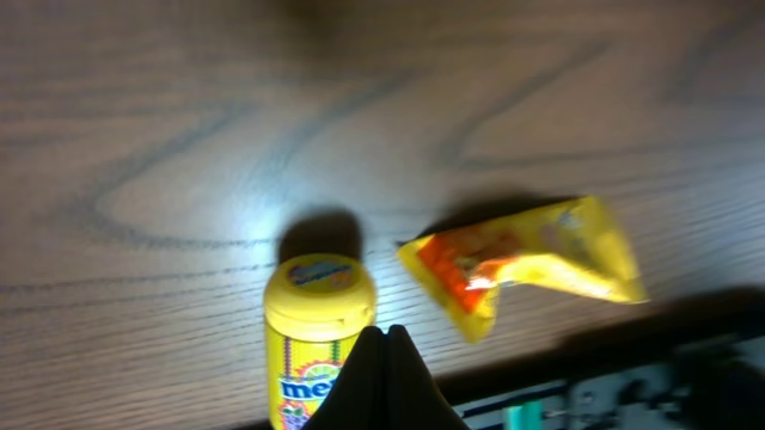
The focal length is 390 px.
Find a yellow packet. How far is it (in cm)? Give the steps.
Position in the image: (554, 246)
Edge pixels: (430, 294), (627, 245)
Apparent span = √((627 - 430)² + (294 - 245)²) = 203 px
Actual span ≈ 11.5 cm
Distance = focal length × actual span / apparent span = 390 × 11.5 / 203 = 22.1 cm
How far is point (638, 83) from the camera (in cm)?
21.6
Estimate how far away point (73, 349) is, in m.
0.22
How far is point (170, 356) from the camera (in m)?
0.23
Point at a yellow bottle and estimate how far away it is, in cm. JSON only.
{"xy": [319, 300], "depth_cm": 17.8}
